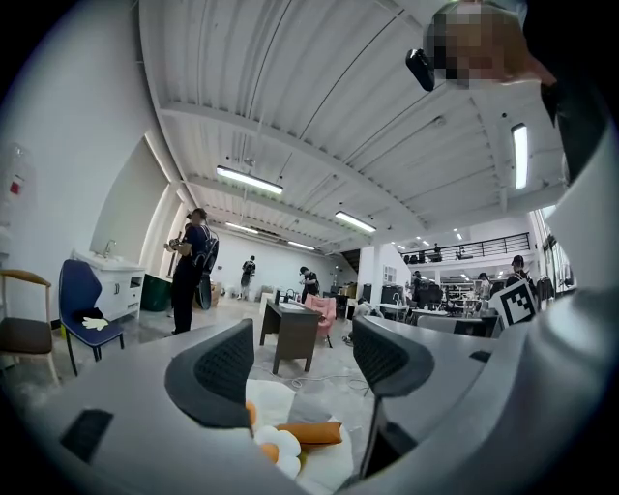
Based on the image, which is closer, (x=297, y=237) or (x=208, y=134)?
(x=208, y=134)

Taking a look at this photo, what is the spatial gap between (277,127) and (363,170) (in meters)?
1.420

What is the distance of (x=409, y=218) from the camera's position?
2789 mm

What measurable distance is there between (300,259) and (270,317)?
11.697 ft

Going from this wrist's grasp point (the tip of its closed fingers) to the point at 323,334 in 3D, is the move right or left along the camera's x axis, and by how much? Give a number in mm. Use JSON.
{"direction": "right", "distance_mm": 314}

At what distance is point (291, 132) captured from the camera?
1.618 m

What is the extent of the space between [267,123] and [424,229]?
3.946 m

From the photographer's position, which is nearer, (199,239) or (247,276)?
(199,239)

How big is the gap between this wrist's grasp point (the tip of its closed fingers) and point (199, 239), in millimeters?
1755

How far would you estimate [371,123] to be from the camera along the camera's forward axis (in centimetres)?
128.9

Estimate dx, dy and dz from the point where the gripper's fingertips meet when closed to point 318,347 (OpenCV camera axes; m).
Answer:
(0.225, 1.651, 2.089)

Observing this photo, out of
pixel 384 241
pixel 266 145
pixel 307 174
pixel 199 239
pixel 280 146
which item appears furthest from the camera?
pixel 384 241

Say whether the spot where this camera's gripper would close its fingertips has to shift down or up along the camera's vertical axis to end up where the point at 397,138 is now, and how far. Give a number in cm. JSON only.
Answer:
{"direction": "up", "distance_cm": 141.5}

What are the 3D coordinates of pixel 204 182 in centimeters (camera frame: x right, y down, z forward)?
(-226.2, -148.7, 273.8)

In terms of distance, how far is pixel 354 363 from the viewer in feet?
5.617

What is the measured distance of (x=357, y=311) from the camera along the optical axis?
261.5 centimetres

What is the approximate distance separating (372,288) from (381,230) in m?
1.767

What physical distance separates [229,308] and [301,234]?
3.316 m

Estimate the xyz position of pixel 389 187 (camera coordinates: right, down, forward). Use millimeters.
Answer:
(1497, -1087, 2270)

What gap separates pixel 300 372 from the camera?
1.399m

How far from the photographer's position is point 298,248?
18.356 ft

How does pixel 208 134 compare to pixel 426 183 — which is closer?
pixel 208 134

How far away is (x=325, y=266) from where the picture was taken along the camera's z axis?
228.51 inches

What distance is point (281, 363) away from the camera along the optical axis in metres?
1.554

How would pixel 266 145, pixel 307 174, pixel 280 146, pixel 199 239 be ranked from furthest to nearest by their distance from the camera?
pixel 307 174 → pixel 266 145 → pixel 280 146 → pixel 199 239

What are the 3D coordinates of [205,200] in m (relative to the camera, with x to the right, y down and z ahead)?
(-2.992, -1.431, 3.777)

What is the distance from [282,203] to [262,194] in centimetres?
54.2
